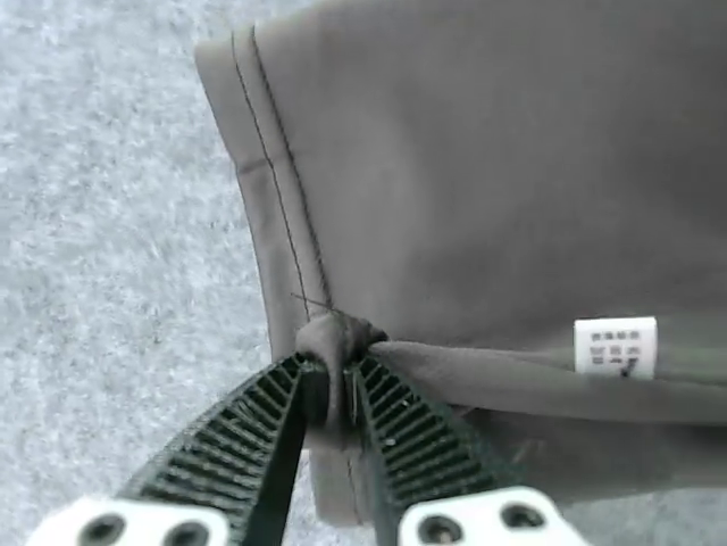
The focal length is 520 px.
**Question:** Which one is less deep in the scene, the shirt at column 489, row 205 or the white label at column 613, row 347?
**Answer:** The white label

**Question:** Which one is less deep in the scene, the spot at pixel column 370, row 143 or the spot at pixel column 46, row 395?
**Answer:** The spot at pixel column 370, row 143

**Question:** Which one is less deep in the scene, the spot at pixel column 139, row 191 or the spot at pixel column 579, row 436?
**Answer:** The spot at pixel column 579, row 436

**Question:** Which one is less deep in the scene, the spot at pixel column 517, row 386 or the spot at pixel column 460, row 60?
**Answer:** The spot at pixel column 517, row 386

**Question:** I want to know how far the spot at pixel column 590, row 516 is from the camera. Give it in mm.
**Answer:** Approximately 153mm

